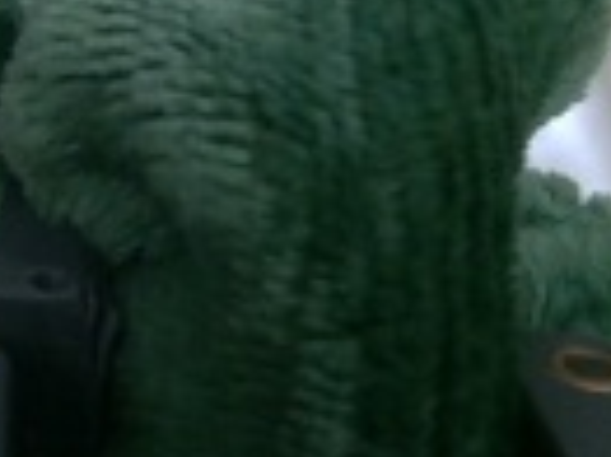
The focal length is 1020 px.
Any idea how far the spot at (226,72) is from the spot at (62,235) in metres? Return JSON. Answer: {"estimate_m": 0.020}
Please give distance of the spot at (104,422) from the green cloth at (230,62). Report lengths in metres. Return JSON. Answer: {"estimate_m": 0.029}
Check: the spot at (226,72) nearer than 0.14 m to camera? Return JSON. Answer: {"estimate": true}
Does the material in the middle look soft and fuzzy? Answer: Yes, it has a plush, fuzzy-looking texture.
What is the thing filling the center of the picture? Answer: A fluffy green cloth, perhaps a towel.
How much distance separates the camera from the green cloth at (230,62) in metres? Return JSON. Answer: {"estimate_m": 0.069}
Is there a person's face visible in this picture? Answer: No, there isn't.
